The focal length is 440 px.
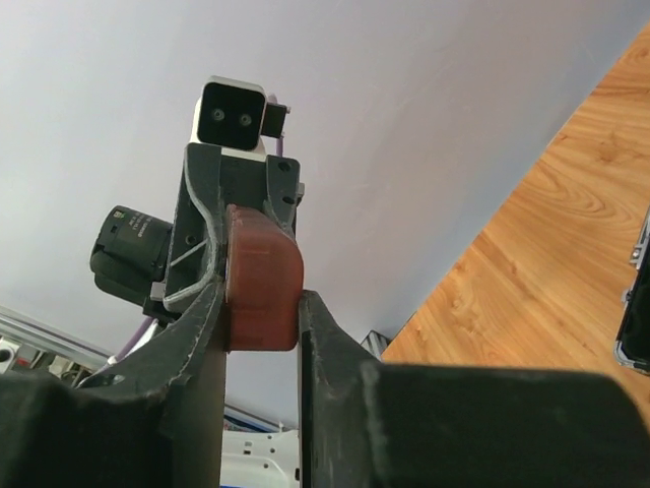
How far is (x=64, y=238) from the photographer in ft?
2.253

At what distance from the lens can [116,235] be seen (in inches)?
12.00

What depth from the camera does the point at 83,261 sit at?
0.707 meters

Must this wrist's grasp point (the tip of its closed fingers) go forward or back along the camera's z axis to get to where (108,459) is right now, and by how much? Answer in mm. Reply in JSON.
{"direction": "back", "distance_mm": 96}

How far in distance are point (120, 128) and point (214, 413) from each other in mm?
625

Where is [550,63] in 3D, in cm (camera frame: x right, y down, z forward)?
(32.2, -25.9, 65.3)

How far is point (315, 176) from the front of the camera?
0.688 meters

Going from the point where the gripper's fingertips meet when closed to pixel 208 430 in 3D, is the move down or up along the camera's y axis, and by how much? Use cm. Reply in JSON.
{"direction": "down", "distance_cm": 2.7}

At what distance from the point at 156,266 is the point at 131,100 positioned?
410mm

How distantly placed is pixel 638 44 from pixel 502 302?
0.370m

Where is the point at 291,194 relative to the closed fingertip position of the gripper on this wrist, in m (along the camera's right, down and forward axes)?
(0.001, -0.046, 0.105)

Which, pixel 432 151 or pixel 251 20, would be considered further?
pixel 432 151

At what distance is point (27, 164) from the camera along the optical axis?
631mm

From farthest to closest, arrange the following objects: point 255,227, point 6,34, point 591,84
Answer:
1. point 591,84
2. point 6,34
3. point 255,227

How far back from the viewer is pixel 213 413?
106mm

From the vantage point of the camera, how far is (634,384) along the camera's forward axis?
0.399m

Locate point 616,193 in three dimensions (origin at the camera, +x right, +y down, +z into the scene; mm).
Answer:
(318, -55, 506)

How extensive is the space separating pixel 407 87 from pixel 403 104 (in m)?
0.023

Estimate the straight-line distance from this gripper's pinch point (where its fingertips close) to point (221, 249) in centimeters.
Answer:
3.9

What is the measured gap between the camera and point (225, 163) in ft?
0.884

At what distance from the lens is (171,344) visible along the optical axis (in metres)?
0.090

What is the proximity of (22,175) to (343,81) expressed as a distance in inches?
20.31

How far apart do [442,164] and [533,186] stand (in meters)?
0.135

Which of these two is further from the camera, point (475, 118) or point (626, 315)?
point (475, 118)

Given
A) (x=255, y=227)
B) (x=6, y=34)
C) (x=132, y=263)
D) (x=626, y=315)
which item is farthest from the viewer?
(x=6, y=34)

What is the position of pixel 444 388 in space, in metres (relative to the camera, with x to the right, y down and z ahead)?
(0.009, 0.011, 0.034)

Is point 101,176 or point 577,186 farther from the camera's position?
point 101,176
